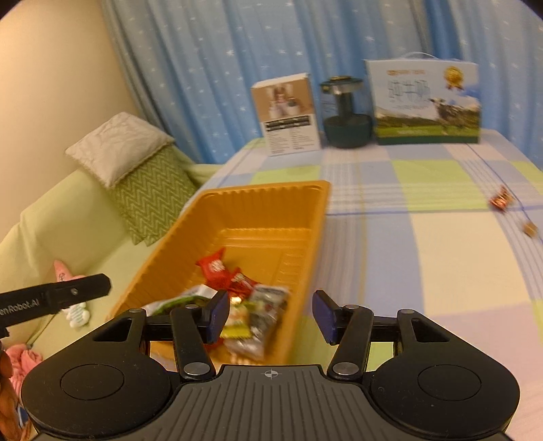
Prompt: What's the depth of the spot at (347, 122) in this frame?
Response: 20.6 inches

Prompt: From the spot at (445, 338), how far is the spot at (303, 60)?
Response: 36.5 inches

Prompt: From the camera, how far is the spot at (80, 112)?
Response: 39.5 inches

Prompt: For this image, determine the depth of the spot at (359, 123).
Response: 20.1 inches

Prompt: Distance of the spot at (303, 60) from the lens?
Response: 28.8 inches

Prompt: which one closer to camera, the spot at (273, 17) or the spot at (484, 191)?
Response: the spot at (484, 191)

